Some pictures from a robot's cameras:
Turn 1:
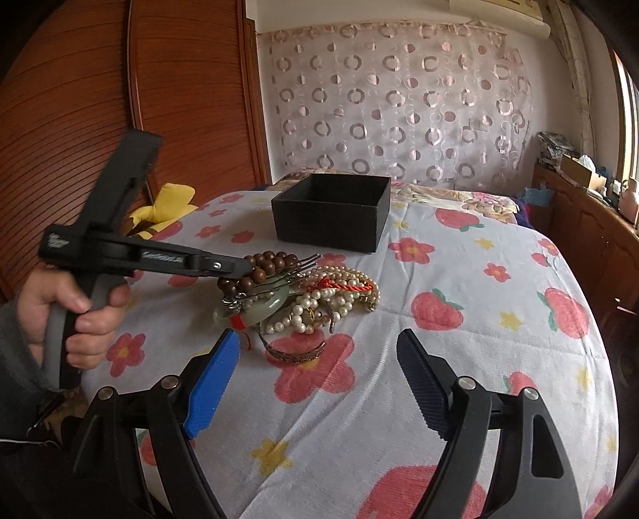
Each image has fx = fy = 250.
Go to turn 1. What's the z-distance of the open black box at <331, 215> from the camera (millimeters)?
It's 263 millimetres away.
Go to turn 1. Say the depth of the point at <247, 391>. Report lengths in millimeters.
Around 150 millimetres.
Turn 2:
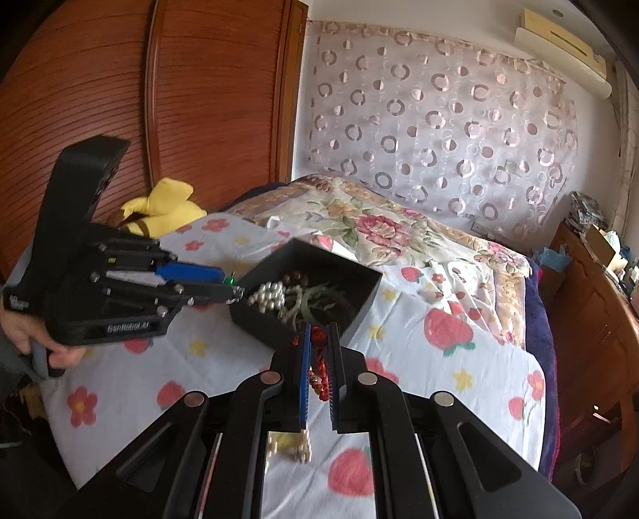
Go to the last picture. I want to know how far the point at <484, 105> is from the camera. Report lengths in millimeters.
About 1173 millimetres.
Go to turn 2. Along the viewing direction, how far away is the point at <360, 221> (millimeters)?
Approximately 1080 millimetres.
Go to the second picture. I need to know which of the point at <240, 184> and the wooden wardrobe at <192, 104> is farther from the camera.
The point at <240, 184> is further away.
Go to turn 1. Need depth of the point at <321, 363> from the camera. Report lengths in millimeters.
It's about 167 millimetres away.
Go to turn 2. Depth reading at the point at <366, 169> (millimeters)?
It's 1955 millimetres away.
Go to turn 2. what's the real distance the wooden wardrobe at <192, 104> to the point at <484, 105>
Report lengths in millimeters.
Roughly 1836 millimetres in a straight line.
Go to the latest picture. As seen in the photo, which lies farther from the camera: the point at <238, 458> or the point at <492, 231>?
I think the point at <492, 231>.
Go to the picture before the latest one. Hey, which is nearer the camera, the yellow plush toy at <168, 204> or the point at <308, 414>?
That's the point at <308, 414>.
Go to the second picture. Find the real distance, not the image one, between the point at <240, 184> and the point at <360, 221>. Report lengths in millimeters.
Roughly 613 millimetres.
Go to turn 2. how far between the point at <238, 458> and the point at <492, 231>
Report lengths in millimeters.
Looks like 2142 millimetres.
